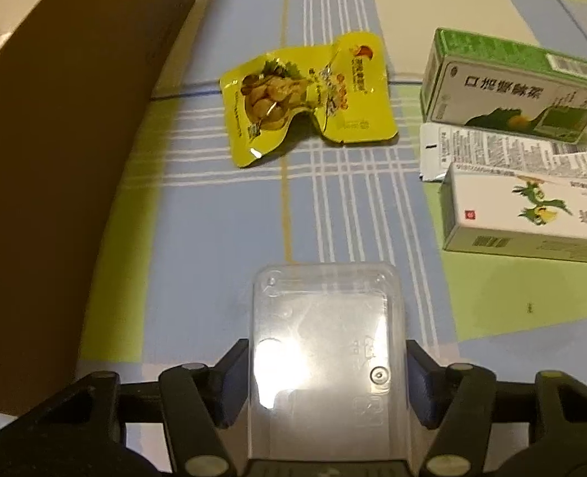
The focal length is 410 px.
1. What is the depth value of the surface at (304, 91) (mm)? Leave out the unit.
229
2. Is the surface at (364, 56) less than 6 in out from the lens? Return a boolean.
False
